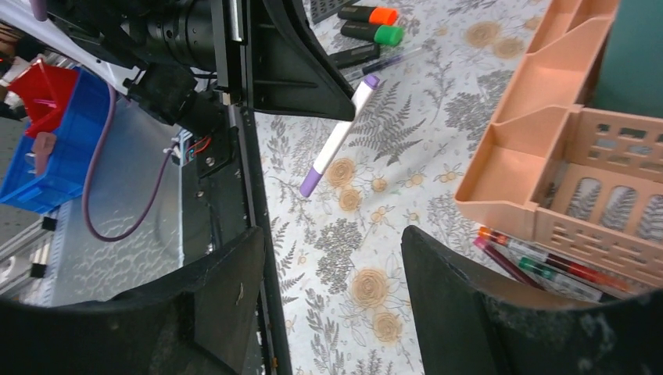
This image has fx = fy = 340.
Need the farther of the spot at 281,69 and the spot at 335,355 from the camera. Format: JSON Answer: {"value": "spot at 335,355"}
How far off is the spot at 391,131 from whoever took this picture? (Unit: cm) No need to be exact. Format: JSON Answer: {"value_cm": 41}
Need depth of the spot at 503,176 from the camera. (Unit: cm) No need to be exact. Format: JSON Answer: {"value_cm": 33}
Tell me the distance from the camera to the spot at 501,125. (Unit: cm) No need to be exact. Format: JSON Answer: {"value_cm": 30}
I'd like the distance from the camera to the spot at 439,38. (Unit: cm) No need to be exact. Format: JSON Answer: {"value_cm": 43}
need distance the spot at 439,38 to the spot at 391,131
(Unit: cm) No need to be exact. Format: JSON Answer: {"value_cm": 14}
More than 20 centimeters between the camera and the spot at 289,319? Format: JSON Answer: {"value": true}
